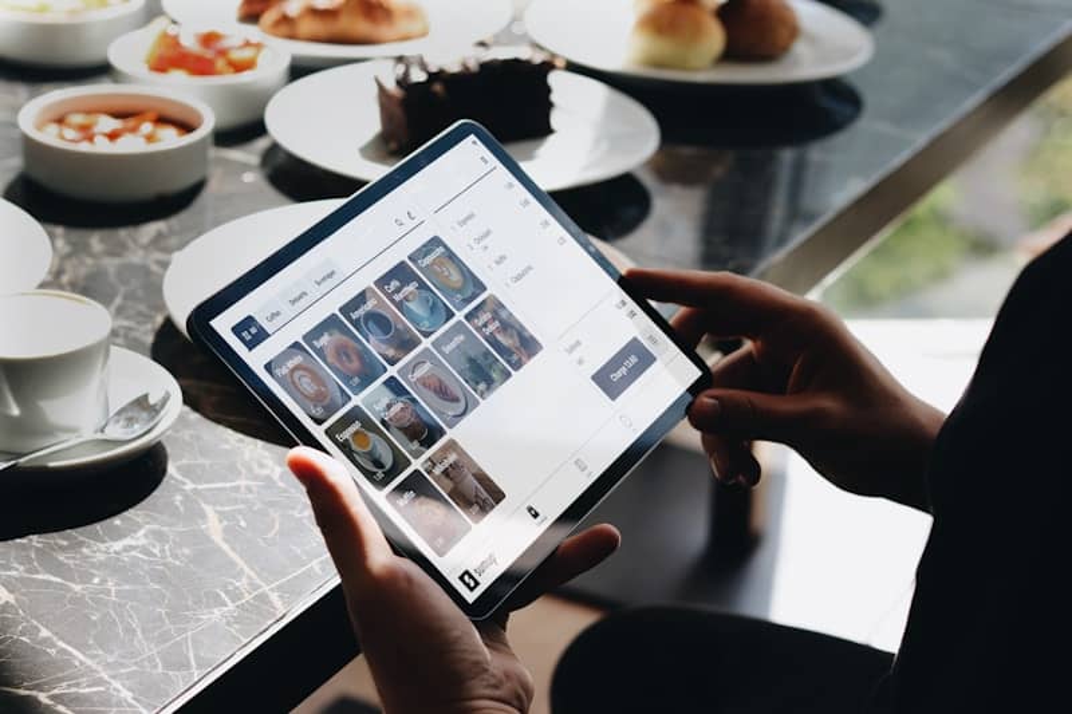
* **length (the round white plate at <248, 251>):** 236 mm
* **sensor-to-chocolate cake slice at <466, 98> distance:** 1221 mm
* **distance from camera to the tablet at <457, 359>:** 910 mm
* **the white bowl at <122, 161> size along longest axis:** 105 mm
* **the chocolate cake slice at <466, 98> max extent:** 103 mm
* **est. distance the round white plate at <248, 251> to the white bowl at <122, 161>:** 114 mm
